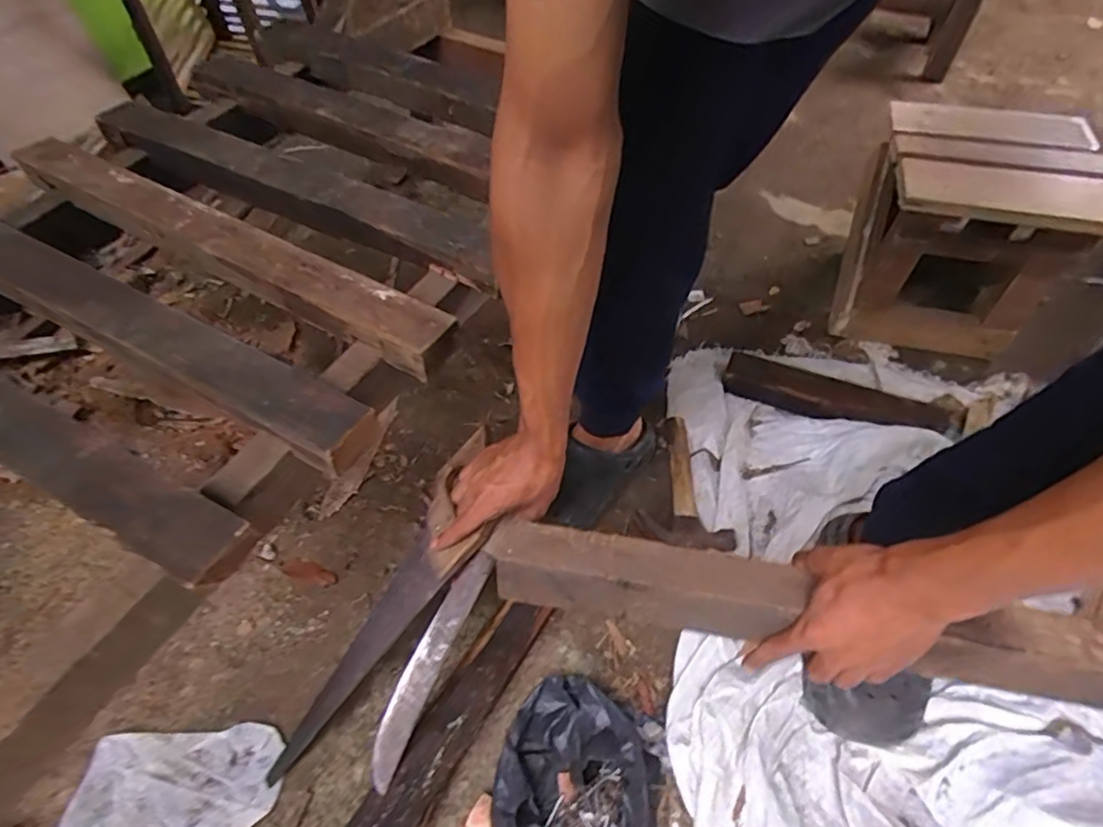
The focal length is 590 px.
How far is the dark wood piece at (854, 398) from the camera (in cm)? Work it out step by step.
Opposite edges: (722, 370), (957, 433)
Actual span: about 36.4 cm
Apparent span = sqrt((957 - 722)^2 + (433 - 370)^2) = 243 px
Distance from the camera = focal length * actual span / apparent span = 590 * 36.4 / 243 = 88.4 cm
